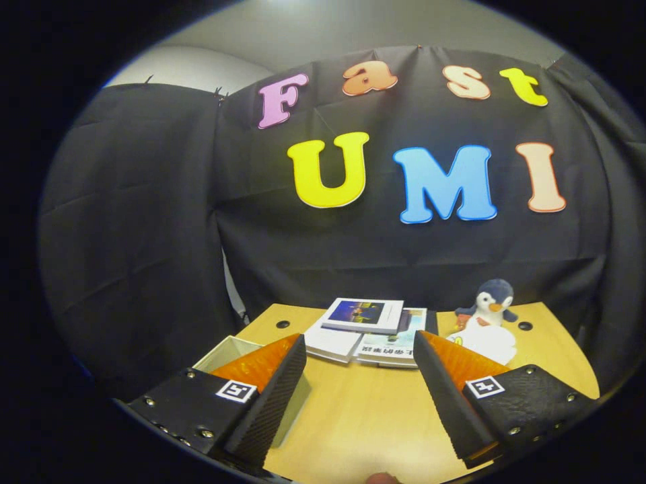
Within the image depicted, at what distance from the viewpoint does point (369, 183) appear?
29.65 inches

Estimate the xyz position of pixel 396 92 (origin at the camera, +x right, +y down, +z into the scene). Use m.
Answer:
(0.240, -0.659, 0.618)

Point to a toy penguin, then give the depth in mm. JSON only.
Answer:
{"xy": [490, 302], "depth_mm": 409}

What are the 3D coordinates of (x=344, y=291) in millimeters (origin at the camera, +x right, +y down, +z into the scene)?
(87, 235, 890)

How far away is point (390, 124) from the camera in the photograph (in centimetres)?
66.5

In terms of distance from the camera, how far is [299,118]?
0.796 metres

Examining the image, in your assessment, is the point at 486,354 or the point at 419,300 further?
the point at 419,300

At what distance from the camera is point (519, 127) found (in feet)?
1.443

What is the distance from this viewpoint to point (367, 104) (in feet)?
2.223

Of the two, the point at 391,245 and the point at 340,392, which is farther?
the point at 391,245

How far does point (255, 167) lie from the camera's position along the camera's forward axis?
919mm

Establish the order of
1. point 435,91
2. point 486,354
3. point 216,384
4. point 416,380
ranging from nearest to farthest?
point 216,384, point 486,354, point 416,380, point 435,91

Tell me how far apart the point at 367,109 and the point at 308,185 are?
413 millimetres

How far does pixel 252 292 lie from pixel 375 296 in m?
0.616

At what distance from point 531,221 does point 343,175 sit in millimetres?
725

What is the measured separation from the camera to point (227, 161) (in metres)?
0.963

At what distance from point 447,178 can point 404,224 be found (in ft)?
0.802

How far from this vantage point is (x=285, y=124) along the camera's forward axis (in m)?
0.826

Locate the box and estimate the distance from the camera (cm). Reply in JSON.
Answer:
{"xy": [233, 351], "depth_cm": 45.1}
